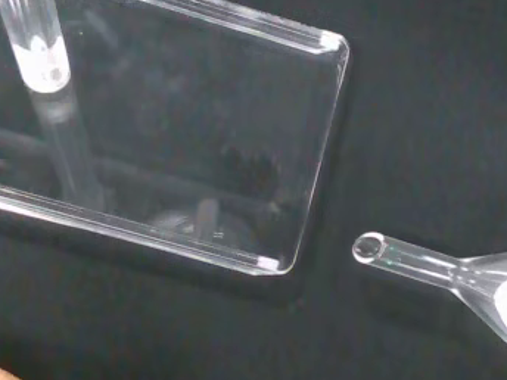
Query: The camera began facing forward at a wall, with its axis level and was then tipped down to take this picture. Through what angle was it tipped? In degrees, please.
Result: 70
